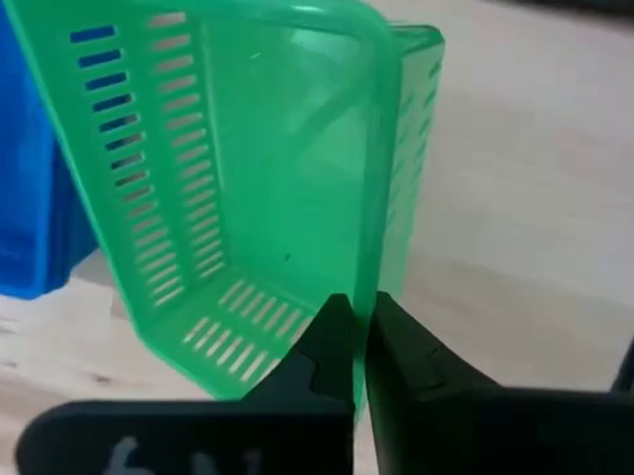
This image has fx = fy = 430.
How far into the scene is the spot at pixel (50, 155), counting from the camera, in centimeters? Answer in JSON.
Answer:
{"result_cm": 18.0}
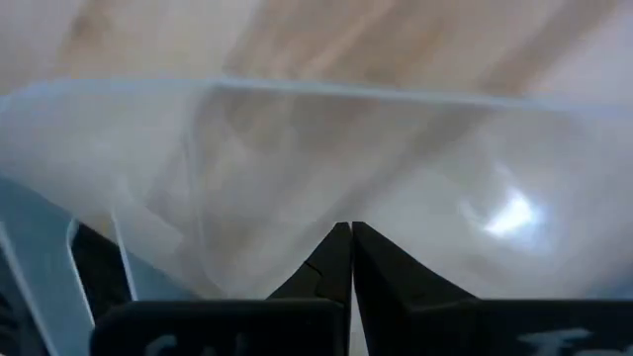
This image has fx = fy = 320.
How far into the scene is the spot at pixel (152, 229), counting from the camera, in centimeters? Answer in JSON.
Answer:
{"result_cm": 17.6}
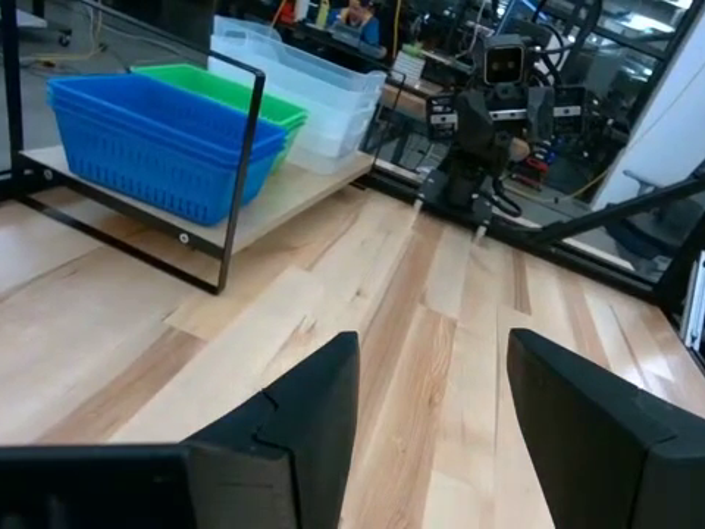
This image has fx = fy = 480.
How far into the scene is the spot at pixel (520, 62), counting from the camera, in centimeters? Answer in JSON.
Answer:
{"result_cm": 54.0}
